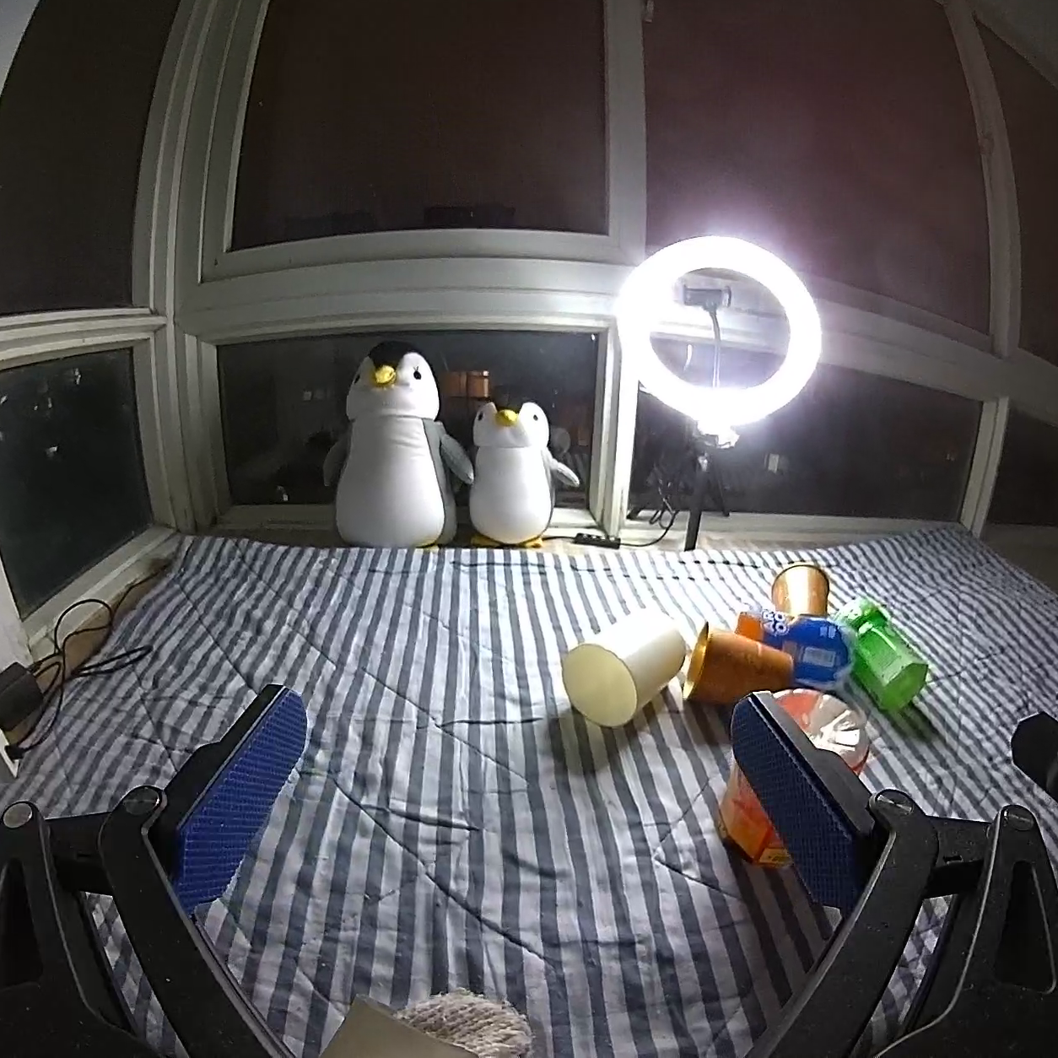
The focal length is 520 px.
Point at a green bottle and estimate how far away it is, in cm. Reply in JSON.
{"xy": [889, 667], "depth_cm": 38.8}
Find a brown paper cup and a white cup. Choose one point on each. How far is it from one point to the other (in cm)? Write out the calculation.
Brown paper cup: at (726, 667), depth ≈ 40.0 cm
White cup: at (623, 667), depth ≈ 38.3 cm
Gap in the image plane ≈ 9.3 cm
Depth gap = 40.0 - 38.3 = 1.7 cm
Straight-line distance = sqrt(gap in the image plane^2 + depth gap^2) = sqrt(9.3^2 + 1.7^2) = 9.5 cm
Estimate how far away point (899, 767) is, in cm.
32.7
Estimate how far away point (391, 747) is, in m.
0.378
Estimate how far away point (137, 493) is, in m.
0.698
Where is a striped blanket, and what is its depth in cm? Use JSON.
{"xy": [458, 831], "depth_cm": 30.6}
